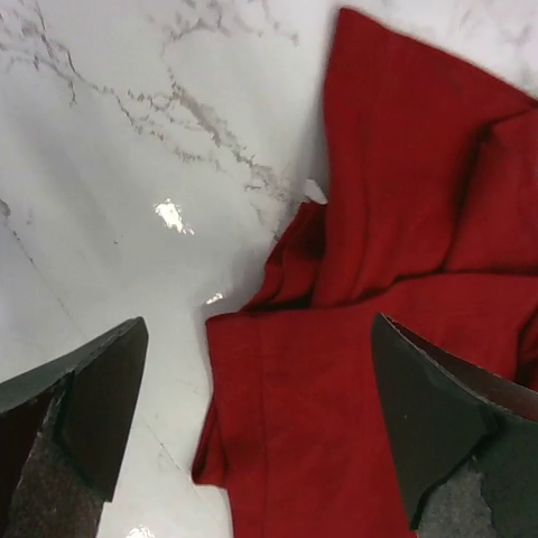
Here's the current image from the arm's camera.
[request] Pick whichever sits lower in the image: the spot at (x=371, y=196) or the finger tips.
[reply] the finger tips
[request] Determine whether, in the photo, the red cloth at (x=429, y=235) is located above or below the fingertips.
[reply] above
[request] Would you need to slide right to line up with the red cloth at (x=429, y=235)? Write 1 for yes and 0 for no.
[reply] 1
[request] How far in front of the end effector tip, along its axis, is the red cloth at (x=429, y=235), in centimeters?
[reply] 6.9 cm
